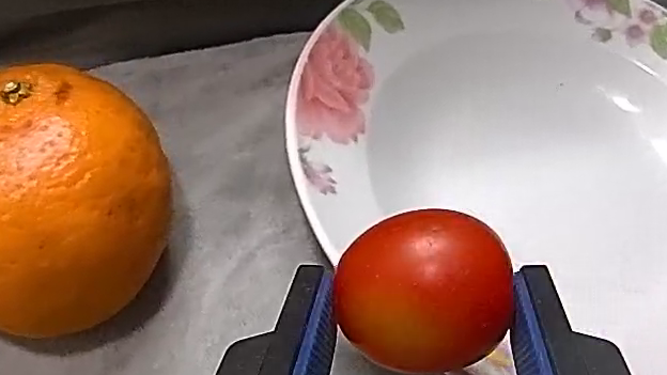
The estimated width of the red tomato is 3.1cm.
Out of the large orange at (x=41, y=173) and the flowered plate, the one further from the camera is the flowered plate.
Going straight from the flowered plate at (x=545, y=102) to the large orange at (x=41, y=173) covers 17.4cm.
